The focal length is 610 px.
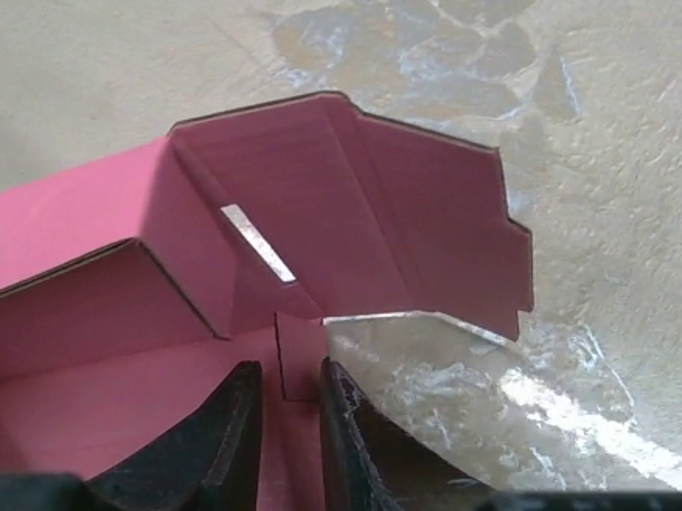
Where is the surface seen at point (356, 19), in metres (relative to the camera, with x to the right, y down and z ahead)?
(0.004, -0.074, 0.197)

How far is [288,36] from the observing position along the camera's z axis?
0.664 ft

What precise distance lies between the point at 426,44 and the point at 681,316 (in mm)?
102

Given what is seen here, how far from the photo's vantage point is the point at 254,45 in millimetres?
204

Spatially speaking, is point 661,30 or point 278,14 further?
point 278,14

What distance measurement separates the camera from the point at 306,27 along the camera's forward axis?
0.201 meters

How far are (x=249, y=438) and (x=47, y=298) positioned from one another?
65 millimetres

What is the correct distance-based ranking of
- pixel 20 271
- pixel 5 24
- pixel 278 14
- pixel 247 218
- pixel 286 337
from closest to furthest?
pixel 20 271, pixel 247 218, pixel 286 337, pixel 278 14, pixel 5 24

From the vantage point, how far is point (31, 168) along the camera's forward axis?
0.693ft

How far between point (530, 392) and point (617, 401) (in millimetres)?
19

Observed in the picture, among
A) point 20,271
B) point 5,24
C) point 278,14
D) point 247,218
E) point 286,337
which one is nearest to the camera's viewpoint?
point 20,271

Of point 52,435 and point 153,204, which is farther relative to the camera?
point 52,435

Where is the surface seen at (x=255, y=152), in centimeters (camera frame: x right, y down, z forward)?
(-1.5, -1.7, 10.5)

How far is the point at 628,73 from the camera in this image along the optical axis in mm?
169

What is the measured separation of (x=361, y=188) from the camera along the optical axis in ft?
0.371

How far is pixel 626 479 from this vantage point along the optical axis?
0.444ft

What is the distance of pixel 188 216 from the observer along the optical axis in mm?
106

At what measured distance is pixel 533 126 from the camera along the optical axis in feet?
0.559

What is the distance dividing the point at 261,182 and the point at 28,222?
4.0cm

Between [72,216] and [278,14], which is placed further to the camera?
[278,14]

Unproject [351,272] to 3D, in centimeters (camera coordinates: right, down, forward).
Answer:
(0.2, 0.4, 13.9)

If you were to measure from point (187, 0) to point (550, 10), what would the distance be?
0.122 meters
